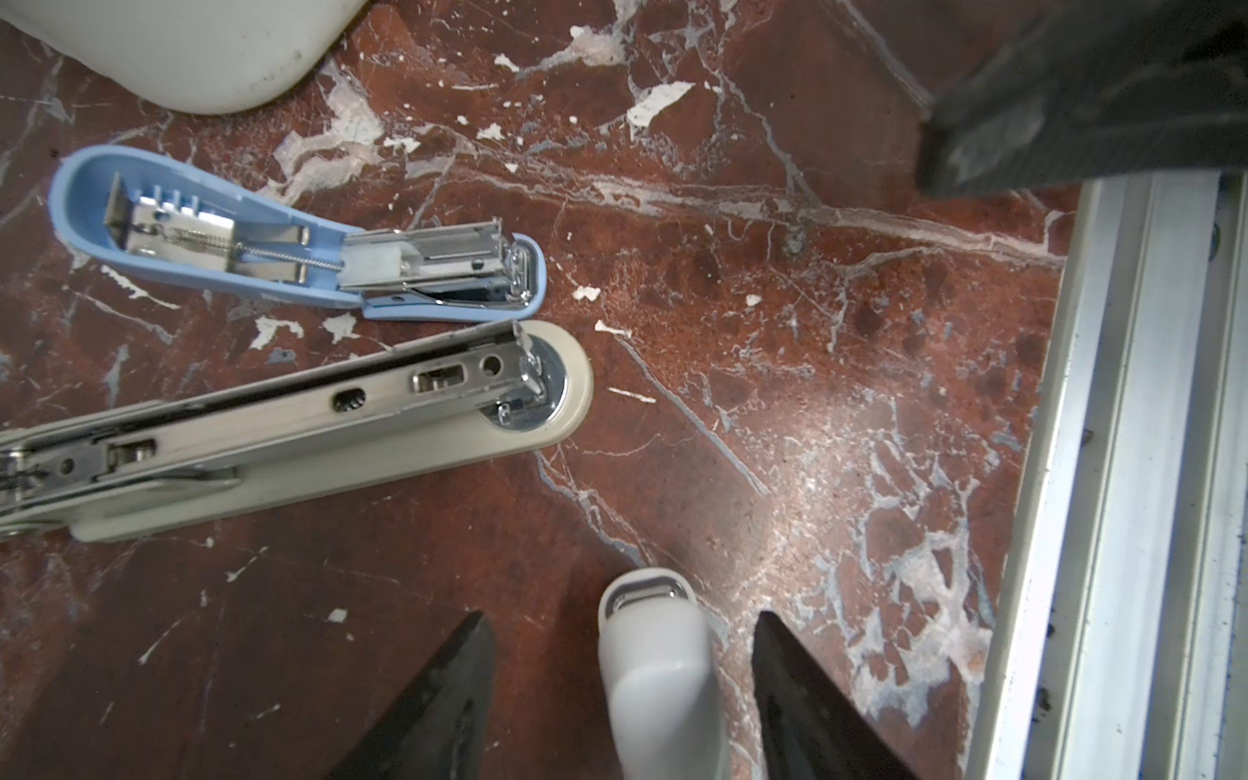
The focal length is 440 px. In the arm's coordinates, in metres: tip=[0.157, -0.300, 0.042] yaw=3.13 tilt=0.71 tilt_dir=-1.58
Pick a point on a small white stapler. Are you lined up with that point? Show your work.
Small white stapler: pixel (658, 668)
Where the gripper would land if lowered straight down: (618, 640)
Gap right in the image ≈ 0.008 m
Gap up in the image ≈ -0.003 m
Image right, in the arm's axes = (cos(yaw), sin(yaw)) = (cos(3.13), sin(3.13)) = (-1.000, 0.012)
Image up, in the arm's axes = (-sin(yaw), cos(yaw)) = (-0.012, -1.000)
Move = gap right · image right + gap up · image up = 0.008 · (-1.000, 0.012) + (-0.003) · (-0.012, -1.000) = (-0.008, 0.003) m
Target = tip + move = (0.157, -0.300) + (-0.008, 0.003) = (0.149, -0.297) m
Distance to move = √((-0.008)² + 0.003²) = 0.009 m
Lined up (within 0.02 m)? 0.009 < 0.02, so yes
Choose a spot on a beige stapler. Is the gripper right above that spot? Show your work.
Beige stapler: pixel (304, 433)
Where the gripper would land if lowered straight down: (618, 640)
Gap right in the image ≈ -0.078 m
Gap up in the image ≈ 0.043 m
Image right, in the arm's axes = (cos(yaw), sin(yaw)) = (cos(3.13), sin(3.13)) = (-1.000, 0.012)
Image up, in the arm's axes = (-sin(yaw), cos(yaw)) = (-0.012, -1.000)
Move = gap right · image right + gap up · image up = -0.078 · (-1.000, 0.012) + 0.043 · (-0.012, -1.000) = (0.077, -0.044) m
Target = tip + move = (0.157, -0.300) + (0.077, -0.044) = (0.234, -0.344) m
Distance to move = √(0.077² + (-0.044)²) = 0.089 m
Lined up (within 0.02 m)? 0.089 ≥ 0.02, so no
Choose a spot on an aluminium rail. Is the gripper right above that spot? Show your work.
Aluminium rail: pixel (1113, 473)
Where the gripper would land if lowered straight down: (618, 640)
Gap right in the image ≈ 0.155 m
Gap up in the image ≈ 0.035 m
Image right, in the arm's axes = (cos(yaw), sin(yaw)) = (cos(3.13), sin(3.13)) = (-1.000, 0.012)
Image up, in the arm's axes = (-sin(yaw), cos(yaw)) = (-0.012, -1.000)
Move = gap right · image right + gap up · image up = 0.155 · (-1.000, 0.012) + 0.035 · (-0.012, -1.000) = (-0.155, -0.033) m
Target = tip + move = (0.157, -0.300) + (-0.155, -0.033) = (0.002, -0.333) m
Distance to move = √((-0.155)² + (-0.033)²) = 0.158 m
Lined up (within 0.02 m)? 0.158 ≥ 0.02, so no
